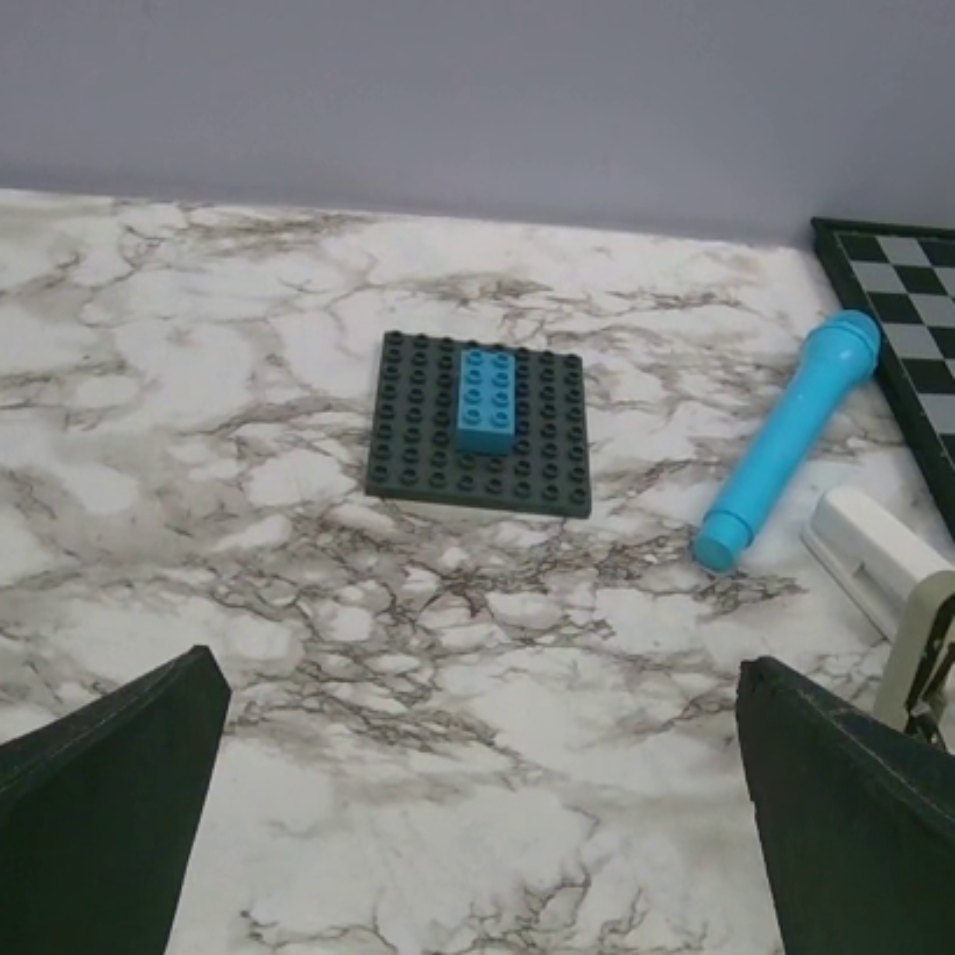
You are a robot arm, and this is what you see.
Robot, how far forward along the tool axis is the dark studded baseplate at x=418, y=464 from your fingertips, in centimeters? Just the number.
Answer:
29.2
left or right of the jaws: the dark studded baseplate at x=418, y=464
Answer:
left
How far past the fingertips, in the pointing direction, is the blue brick, in centimeters? Just the number.
Answer:
35.0
